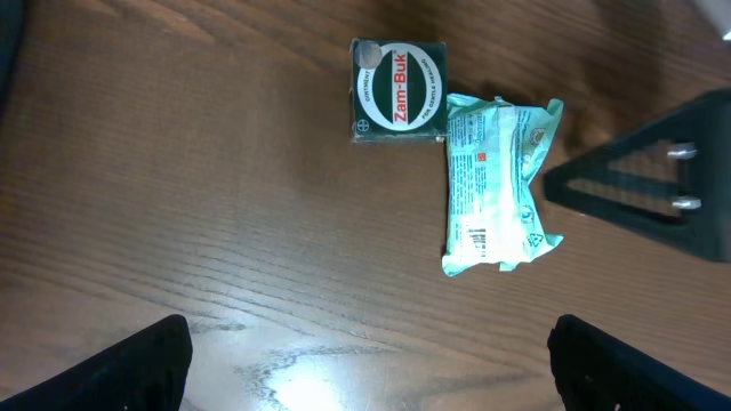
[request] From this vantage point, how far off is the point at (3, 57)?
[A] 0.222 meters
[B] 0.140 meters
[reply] [A] 0.222 meters
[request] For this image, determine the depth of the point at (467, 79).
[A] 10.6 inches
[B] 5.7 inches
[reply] [A] 10.6 inches
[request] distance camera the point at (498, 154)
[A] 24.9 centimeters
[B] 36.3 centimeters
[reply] [A] 24.9 centimeters
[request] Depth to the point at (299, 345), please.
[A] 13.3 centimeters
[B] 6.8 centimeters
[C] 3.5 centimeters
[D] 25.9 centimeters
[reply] [D] 25.9 centimeters
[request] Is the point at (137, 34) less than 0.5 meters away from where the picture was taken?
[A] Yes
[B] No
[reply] [A] Yes
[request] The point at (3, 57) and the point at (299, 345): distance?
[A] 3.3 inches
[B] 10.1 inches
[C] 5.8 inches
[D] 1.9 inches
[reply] [B] 10.1 inches
